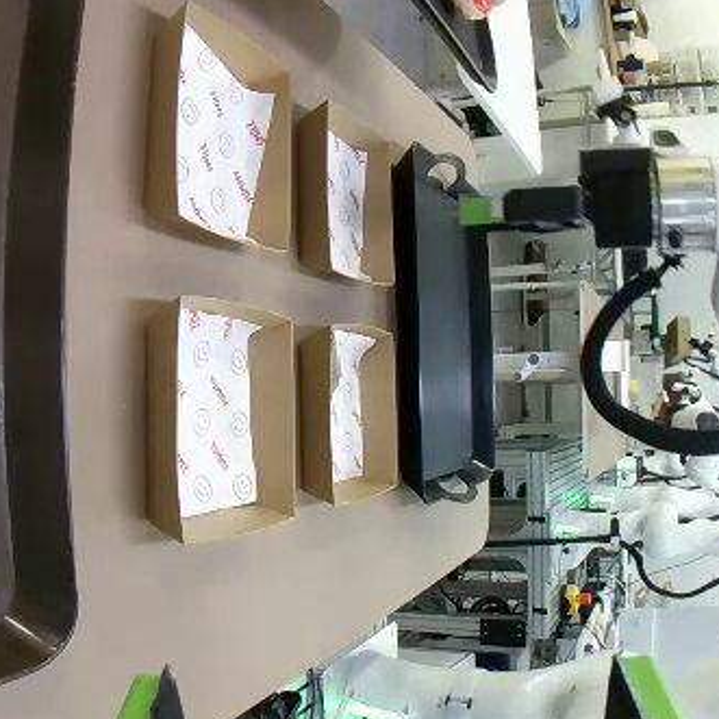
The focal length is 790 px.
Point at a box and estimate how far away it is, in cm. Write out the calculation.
Pixel: (270, 344)
Edges: (220, 300), (223, 537)
Size in pixels = √((223 − 220)² + (537 − 300)²) = 237 px
Real size ≈ 15.7 cm
Depth = focal length × real size / size in pixels = 790 × 15.7 / 237 = 52.3 cm
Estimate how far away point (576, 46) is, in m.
3.969
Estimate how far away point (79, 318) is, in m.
0.398
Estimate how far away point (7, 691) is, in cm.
34.0
